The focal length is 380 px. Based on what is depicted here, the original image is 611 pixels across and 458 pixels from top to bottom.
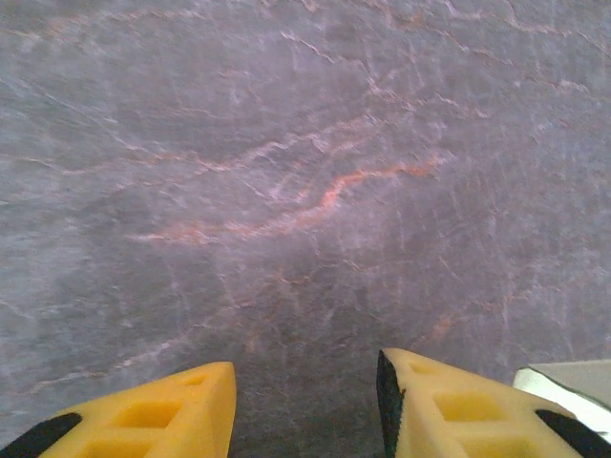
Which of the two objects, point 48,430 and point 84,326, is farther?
point 84,326

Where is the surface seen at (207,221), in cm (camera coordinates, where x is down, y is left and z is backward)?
(-0.4, 4.3, -17.3)

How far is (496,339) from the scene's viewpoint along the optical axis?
0.259 meters

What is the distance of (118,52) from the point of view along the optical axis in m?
0.155

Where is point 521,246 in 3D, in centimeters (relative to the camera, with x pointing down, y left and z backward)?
(1.2, -15.8, -26.7)

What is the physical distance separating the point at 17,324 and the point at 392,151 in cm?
19.5

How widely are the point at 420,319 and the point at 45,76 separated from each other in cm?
22.3

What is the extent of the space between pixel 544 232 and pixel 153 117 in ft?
0.908

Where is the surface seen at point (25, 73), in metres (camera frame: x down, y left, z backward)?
(-0.059, 0.105, -0.142)

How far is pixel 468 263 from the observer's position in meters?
0.245

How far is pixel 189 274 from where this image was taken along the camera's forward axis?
0.170 m

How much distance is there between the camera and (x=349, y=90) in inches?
7.96

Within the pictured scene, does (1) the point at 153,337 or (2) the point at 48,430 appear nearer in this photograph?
(2) the point at 48,430

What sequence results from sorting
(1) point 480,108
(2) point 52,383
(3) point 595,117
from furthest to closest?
(3) point 595,117 → (1) point 480,108 → (2) point 52,383

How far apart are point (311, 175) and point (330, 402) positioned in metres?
0.123

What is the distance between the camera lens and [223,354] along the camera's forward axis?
6.98 inches

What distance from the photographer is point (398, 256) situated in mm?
220

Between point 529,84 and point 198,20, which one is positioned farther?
point 529,84

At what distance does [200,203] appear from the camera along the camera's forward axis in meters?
0.171

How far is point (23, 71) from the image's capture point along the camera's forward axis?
0.141 meters

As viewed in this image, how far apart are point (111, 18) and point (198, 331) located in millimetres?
139

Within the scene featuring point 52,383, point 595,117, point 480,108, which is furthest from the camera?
point 595,117

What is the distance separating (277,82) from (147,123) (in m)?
0.065
